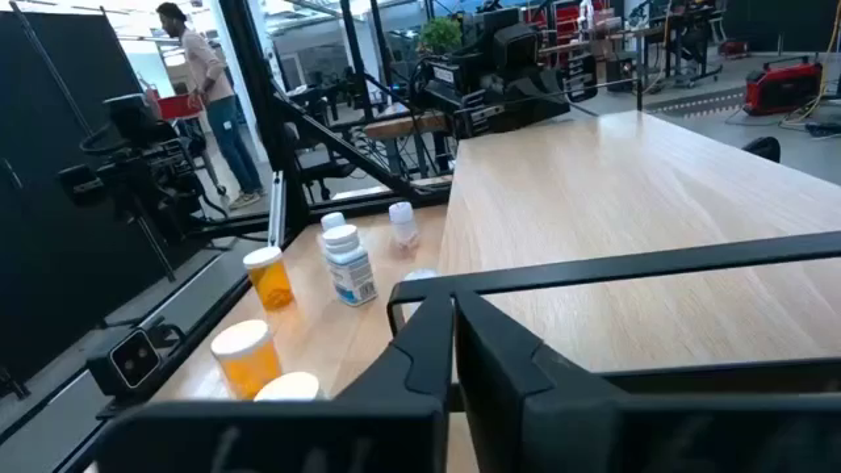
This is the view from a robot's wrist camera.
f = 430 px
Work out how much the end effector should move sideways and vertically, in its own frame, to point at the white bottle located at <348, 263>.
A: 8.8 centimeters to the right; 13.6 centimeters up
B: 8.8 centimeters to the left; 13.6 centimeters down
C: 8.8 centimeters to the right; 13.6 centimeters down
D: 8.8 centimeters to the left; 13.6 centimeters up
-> B: 8.8 centimeters to the left; 13.6 centimeters down
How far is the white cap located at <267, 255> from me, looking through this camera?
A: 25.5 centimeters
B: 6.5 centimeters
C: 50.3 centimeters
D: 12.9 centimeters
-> C: 50.3 centimeters
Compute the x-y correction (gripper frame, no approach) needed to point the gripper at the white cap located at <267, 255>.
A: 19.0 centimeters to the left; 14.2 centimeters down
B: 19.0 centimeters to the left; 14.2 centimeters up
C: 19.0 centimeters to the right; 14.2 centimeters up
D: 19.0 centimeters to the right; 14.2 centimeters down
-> A: 19.0 centimeters to the left; 14.2 centimeters down
